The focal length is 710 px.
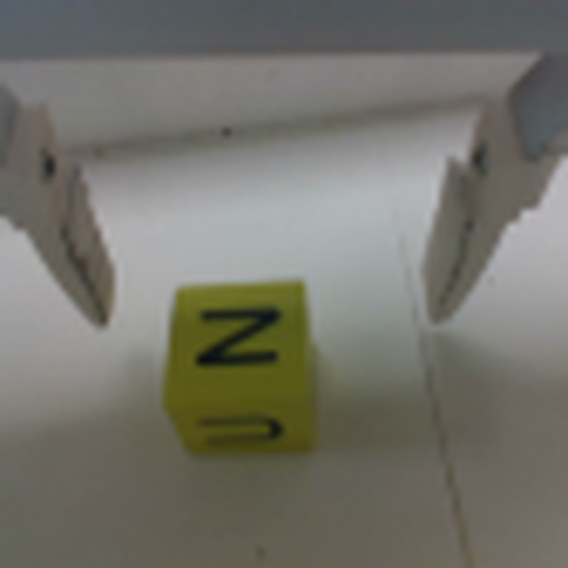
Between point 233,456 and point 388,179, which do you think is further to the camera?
point 388,179

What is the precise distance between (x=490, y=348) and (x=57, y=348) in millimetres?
130

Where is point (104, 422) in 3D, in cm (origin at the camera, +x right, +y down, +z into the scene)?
(-5.3, 4.0, 20.5)

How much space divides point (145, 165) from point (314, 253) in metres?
0.073

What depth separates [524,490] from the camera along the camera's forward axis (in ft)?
0.605

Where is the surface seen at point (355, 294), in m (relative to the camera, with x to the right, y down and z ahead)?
(0.020, 0.003, 0.220)

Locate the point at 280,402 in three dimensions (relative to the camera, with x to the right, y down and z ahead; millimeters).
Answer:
(-2, 28, 168)

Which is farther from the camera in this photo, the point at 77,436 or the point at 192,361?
the point at 77,436

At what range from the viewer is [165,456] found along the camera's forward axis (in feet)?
0.649

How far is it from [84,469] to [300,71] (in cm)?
14.5

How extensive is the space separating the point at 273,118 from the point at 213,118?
0.022 m

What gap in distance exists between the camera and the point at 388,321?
214 millimetres

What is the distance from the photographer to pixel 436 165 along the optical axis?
24.3 cm

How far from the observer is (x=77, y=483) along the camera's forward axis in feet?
0.644

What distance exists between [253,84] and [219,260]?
6.4 centimetres

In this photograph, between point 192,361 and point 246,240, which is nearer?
point 192,361

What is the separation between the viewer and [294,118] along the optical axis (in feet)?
0.848

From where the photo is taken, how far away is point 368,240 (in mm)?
230

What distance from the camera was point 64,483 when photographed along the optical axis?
7.75 inches

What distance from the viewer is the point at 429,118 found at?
255 millimetres

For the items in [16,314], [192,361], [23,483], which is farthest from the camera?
[16,314]

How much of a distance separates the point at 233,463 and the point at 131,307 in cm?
6.1

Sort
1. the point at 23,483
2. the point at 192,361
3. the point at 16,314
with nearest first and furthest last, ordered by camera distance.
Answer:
the point at 192,361 → the point at 23,483 → the point at 16,314
